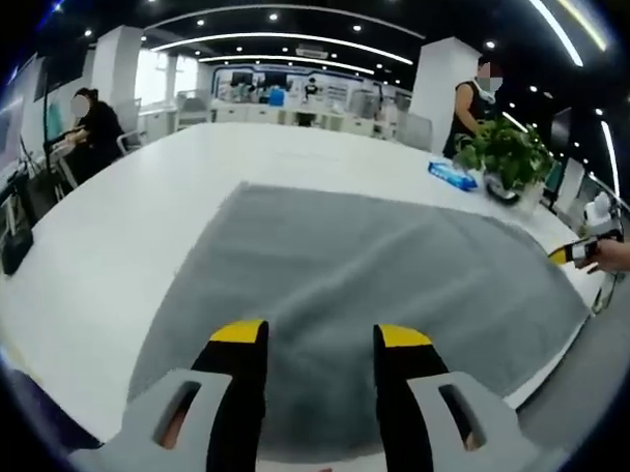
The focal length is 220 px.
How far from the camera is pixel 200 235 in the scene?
22.0 cm

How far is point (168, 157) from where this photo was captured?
0.440m

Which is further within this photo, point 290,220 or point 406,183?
point 406,183

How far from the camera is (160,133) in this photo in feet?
6.999

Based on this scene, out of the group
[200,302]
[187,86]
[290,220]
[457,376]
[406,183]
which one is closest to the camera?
[457,376]

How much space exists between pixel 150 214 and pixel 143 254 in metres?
0.087

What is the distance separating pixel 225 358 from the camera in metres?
0.075

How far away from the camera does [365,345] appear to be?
144 millimetres

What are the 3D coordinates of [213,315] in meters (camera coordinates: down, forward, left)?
(0.060, 0.146, 0.076)

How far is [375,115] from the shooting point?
307.3 cm

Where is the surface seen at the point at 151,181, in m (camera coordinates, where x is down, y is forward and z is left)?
(-0.100, 0.319, 0.306)

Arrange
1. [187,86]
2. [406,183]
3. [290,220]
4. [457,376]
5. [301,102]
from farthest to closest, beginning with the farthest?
[187,86], [301,102], [406,183], [290,220], [457,376]

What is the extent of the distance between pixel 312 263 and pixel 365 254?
0.062 metres

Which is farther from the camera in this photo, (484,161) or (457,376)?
(484,161)

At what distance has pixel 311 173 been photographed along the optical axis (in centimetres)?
43.1

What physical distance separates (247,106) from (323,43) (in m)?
3.975

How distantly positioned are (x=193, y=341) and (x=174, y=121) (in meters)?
2.966

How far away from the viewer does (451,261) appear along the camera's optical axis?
24.3cm

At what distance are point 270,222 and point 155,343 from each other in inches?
7.34

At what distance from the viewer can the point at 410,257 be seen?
242 millimetres

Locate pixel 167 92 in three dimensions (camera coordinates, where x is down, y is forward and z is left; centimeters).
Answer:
(-367.0, 378.6, 384.1)

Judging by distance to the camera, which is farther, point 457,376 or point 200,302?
point 200,302

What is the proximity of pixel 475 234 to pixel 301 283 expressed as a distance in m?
0.329
